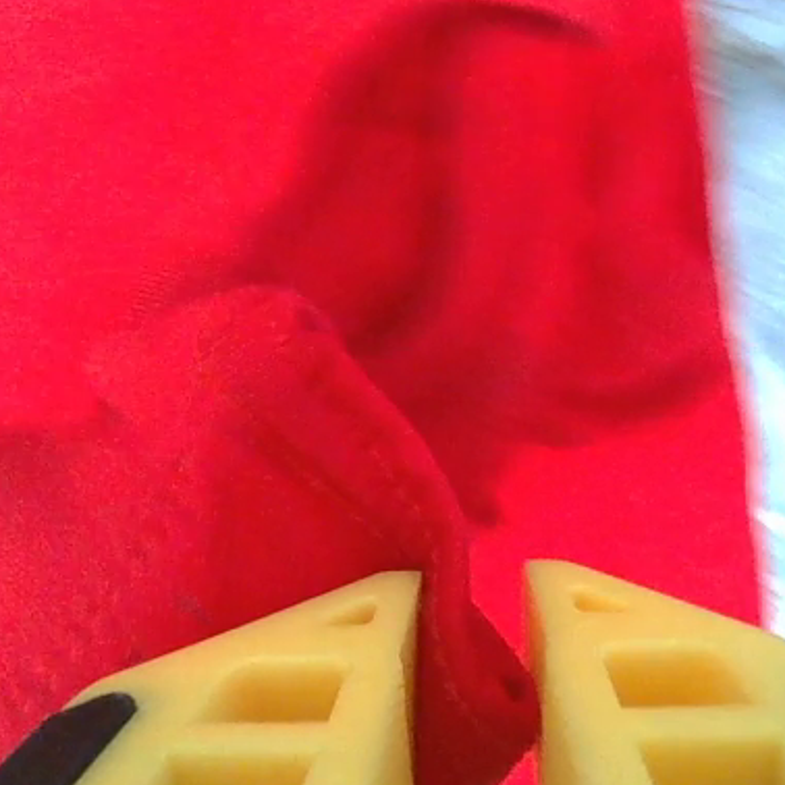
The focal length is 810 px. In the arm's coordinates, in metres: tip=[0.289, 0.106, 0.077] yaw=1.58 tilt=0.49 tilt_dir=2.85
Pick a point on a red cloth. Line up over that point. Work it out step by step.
Red cloth: pixel (146, 59)
Going straight down, the gripper lands at: (475, 604)
Error right in the picture: about -0.048 m
Error up in the picture: about 0.078 m
Picture right, in the arm's axes = (cos(yaw), sin(yaw)) = (cos(1.58), sin(1.58)) = (-0.009, 1.000)
Picture up, in the arm's axes = (-sin(yaw), cos(yaw)) = (-1.000, -0.009)
Move = error right * picture right + error up * picture up = -0.048 * (-0.009, 1.000) + 0.078 * (-1.000, -0.009) = (-0.078, -0.049) m
Target = tip + move = (0.289, 0.106) + (-0.078, -0.049) = (0.211, 0.057) m
Distance to move = sqrt((-0.078)^2 + (-0.049)^2) = 0.092 m
Lined up to begin with (within 0.02 m)? 0.092 >= 0.02, so no
